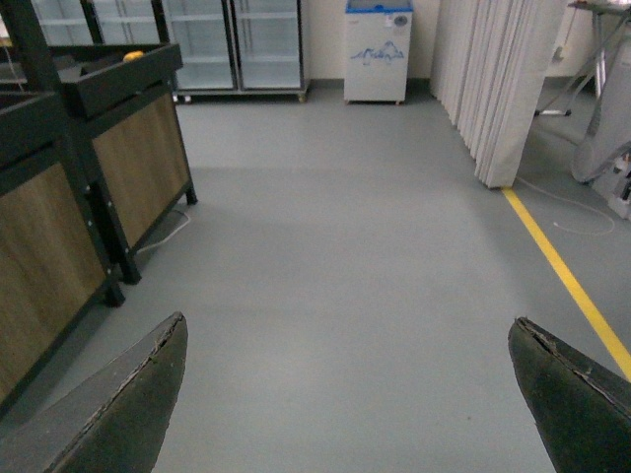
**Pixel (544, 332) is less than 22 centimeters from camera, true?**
Yes.

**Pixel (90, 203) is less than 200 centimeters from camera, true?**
Yes.

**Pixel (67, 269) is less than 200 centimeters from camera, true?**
Yes.

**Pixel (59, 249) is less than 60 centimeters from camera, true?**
No.

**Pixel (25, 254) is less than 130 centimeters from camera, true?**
Yes.

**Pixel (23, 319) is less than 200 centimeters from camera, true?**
Yes.

